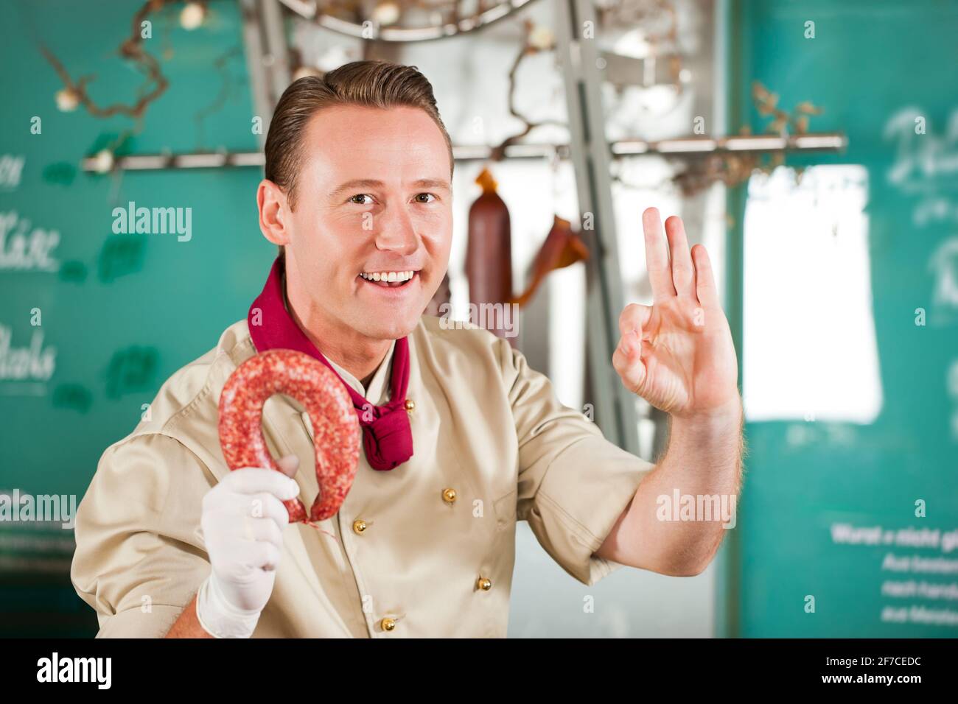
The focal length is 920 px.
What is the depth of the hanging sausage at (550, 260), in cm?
215.4
